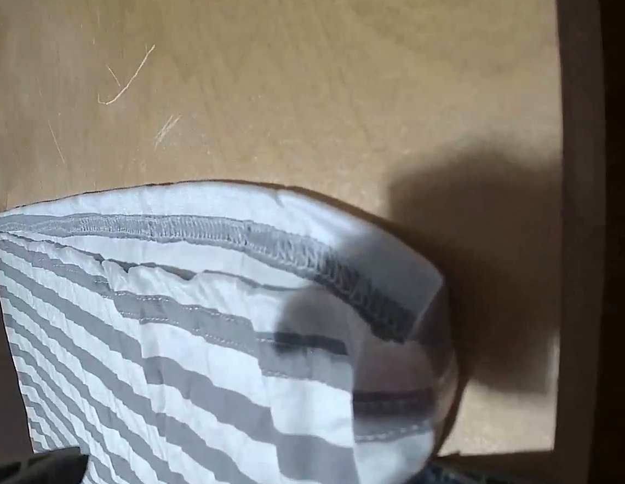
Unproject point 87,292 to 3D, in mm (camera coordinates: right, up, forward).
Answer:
(-128, -27, 292)

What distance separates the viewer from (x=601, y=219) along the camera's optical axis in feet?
0.313

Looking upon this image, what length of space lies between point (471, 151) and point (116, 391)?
0.249 meters

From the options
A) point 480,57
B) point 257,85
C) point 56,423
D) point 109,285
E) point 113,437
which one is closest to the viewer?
point 480,57

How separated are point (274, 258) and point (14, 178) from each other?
349 mm

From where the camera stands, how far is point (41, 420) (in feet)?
1.674

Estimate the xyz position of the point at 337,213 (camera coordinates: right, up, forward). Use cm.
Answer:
(0.6, 0.7, 12.6)

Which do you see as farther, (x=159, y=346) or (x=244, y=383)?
(x=159, y=346)

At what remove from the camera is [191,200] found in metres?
0.177

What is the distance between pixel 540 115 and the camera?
89 millimetres

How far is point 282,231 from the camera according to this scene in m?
0.141

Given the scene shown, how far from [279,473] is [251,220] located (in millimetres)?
76

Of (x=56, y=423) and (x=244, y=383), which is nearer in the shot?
(x=244, y=383)

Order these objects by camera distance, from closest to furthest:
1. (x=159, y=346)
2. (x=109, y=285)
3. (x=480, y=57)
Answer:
(x=480, y=57) < (x=159, y=346) < (x=109, y=285)

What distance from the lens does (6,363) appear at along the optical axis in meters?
1.005

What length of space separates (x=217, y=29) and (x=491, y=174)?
96 millimetres

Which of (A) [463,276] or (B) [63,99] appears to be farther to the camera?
(B) [63,99]

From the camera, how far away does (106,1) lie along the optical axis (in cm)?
21.1

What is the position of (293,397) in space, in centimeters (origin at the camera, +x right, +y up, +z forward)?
(-0.5, -4.2, 14.2)

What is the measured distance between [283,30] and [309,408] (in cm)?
9.6

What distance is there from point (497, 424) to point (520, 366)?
0.014m

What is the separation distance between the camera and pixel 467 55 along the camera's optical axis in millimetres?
98

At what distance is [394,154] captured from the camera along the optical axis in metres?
0.114
